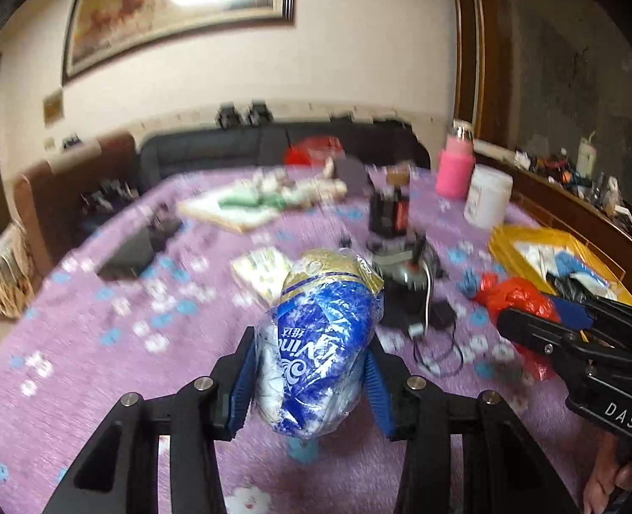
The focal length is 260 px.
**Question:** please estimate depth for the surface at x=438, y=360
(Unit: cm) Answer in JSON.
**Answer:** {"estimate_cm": 18.4}

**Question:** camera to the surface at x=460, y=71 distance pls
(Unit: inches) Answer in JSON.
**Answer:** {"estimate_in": 46.1}

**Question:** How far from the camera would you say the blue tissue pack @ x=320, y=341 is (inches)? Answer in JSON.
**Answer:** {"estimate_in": 3.8}

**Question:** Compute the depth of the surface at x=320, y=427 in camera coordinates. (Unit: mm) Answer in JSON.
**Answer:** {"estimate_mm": 83}

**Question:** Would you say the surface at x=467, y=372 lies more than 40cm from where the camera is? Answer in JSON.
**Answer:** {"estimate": false}

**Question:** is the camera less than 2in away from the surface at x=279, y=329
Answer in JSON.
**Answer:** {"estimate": false}

